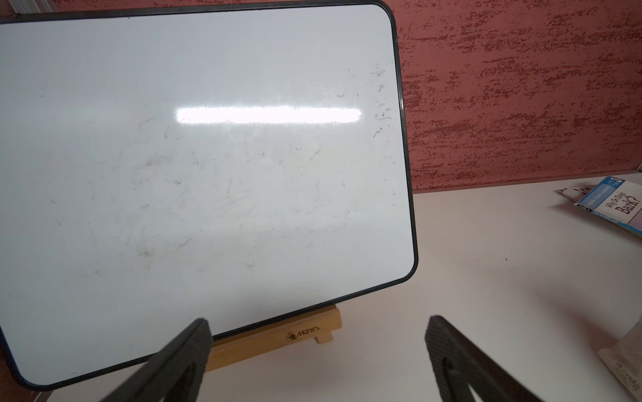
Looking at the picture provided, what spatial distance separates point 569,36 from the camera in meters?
0.398

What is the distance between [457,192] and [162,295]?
1.811ft

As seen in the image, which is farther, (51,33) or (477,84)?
(477,84)

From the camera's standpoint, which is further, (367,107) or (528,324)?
(528,324)

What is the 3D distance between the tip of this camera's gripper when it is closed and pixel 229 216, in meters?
0.164

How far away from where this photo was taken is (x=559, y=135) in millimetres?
504

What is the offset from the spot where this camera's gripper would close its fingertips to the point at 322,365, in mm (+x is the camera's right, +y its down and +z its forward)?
(5, 128, 164)

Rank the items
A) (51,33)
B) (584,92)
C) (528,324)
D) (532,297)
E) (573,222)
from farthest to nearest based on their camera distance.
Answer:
(584,92) > (573,222) > (532,297) > (528,324) > (51,33)

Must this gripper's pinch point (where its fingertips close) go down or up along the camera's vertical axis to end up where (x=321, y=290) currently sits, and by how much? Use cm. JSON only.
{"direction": "down", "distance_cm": 4.7}

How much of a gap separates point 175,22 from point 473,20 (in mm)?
442

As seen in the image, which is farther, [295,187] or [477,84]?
[477,84]

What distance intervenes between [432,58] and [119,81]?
449 mm

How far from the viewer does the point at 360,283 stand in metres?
0.268

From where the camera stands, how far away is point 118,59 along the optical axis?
194 millimetres

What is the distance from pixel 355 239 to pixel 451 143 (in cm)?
37.6

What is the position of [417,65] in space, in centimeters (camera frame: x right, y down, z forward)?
(17.7, -22.4, 40.4)

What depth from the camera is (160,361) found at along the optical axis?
0.070 metres

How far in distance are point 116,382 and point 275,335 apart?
0.200 metres

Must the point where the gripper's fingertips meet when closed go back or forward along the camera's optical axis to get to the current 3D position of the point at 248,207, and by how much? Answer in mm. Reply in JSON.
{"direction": "forward", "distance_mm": 135}

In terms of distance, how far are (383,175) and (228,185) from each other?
0.168 metres

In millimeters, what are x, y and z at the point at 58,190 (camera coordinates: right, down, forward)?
(-227, -7, 196)

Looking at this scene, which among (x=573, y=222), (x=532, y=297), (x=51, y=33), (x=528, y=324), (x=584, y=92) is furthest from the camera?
(x=584, y=92)

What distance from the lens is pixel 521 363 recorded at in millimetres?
251

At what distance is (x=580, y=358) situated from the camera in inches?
9.91

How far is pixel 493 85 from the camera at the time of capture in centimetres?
43.4

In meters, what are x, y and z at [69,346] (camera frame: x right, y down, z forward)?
(-0.234, 0.129, 0.212)

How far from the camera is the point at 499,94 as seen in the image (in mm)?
443
